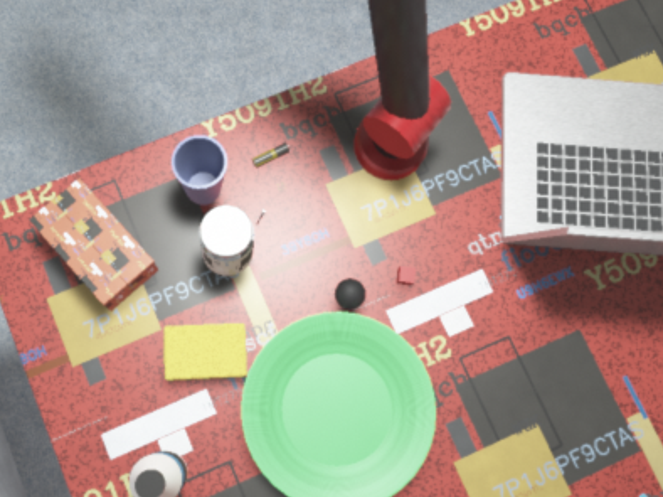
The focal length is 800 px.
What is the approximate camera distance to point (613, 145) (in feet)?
3.618

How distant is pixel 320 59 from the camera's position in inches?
78.24

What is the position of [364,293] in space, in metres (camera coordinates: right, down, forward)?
(0.040, 0.057, 1.001)

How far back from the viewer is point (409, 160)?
104.1 cm

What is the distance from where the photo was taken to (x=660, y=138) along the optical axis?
111.2 centimetres

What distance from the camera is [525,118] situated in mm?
1097

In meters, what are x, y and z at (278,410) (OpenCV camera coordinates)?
(-0.066, 0.200, 0.984)

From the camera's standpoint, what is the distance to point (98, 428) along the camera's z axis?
95.9 cm

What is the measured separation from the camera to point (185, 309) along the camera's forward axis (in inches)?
39.47

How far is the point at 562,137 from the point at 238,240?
479mm

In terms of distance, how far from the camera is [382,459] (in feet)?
3.226

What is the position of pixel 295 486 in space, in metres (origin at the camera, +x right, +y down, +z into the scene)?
(-0.044, 0.285, 0.954)

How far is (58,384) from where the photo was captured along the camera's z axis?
0.965m
